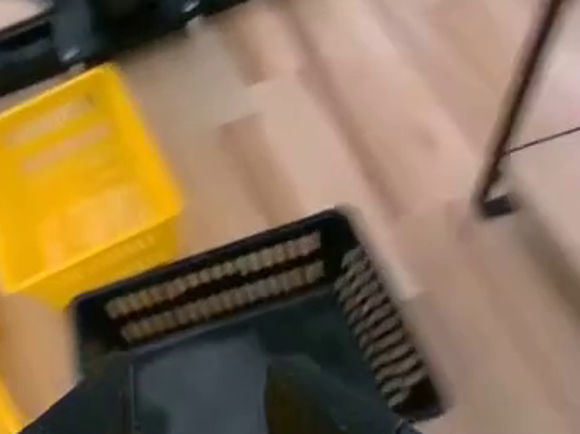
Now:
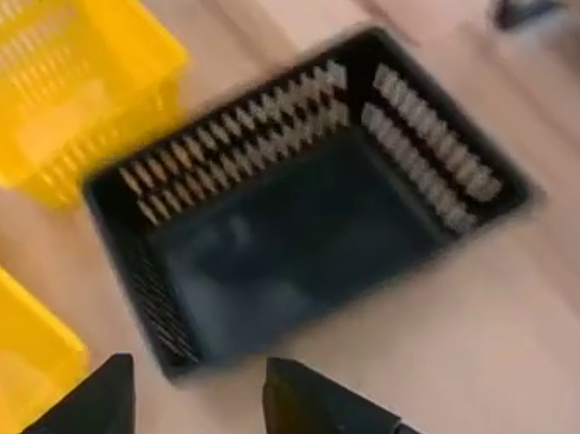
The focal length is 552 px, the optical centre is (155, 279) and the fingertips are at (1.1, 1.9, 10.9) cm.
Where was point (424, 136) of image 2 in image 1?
[371, 310]
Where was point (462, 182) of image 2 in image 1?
[394, 360]
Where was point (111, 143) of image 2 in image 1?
[109, 268]
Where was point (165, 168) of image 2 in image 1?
[151, 299]
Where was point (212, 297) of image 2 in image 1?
[173, 419]
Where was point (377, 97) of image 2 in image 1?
[341, 264]
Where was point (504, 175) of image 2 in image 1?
[425, 366]
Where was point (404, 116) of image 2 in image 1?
[359, 287]
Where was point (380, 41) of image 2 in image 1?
[349, 223]
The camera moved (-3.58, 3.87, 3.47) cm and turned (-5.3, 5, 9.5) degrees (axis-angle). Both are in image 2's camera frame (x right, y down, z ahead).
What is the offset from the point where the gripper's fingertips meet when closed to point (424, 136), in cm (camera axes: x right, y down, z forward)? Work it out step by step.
Same point in image 1: (371, 310)
Lens distortion: small
Without the rotation = (371, 310) rotated by (5.3, -5, -9.5) degrees = (316, 228)
Shift in x = 316 − 424 = -108 px
Pixels from centre = 316 − 155 = 161 px
Depth = (focal length × move right − pixels from centre × move ahead) ÷ shift = (552 × (-3.58) − 161 × 3.47) ÷ (-108) = (-1976.16 − 558.67) ÷ (-108) = -2534.83 ÷ (-108) = 23.5 cm
Right of the camera ≈ 11.6 cm
Down from the camera ≈ -6.2 cm
From the fingertips = (right, down, depth) − fingertips = (11.6, -6.2, 23.5) − (1.1, 1.9, 10.9) = (10.5, -8.1, 12.6) cm
Between the fingers? no
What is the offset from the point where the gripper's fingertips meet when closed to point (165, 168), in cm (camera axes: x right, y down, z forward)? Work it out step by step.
Same point in image 1: (151, 299)
Lens distortion: small
Without the rotation = (151, 299) rotated by (5.3, -5, -9.5) degrees = (102, 252)
Shift in y = 252 − 168 = 84 px
Pixels from centre = 252 − 279 = -27 px
Depth = (focal length × move down − pixels from centre × move ahead) ÷ shift = (552 × 3.87 − (-27) × 3.47) ÷ 84 = (2136.24 − (-93.69)) ÷ 84 = 2229.93 ÷ 84 = 26.5 cm
Right of the camera = (x − centre x) × depth ÷ focal length = (165 − 155) × 26.5 ÷ 552 = 0.5 cm
Down from the camera = (y − centre y) × depth ÷ focal length = (168 − 279) × 26.5 ÷ 552 = -5.3 cm
From the fingertips = (right, down, depth) − fingertips = (0.5, -5.3, 26.5) − (1.1, 1.9, 10.9) = (-0.6, -7.2, 15.6) cm
Between the fingers? no
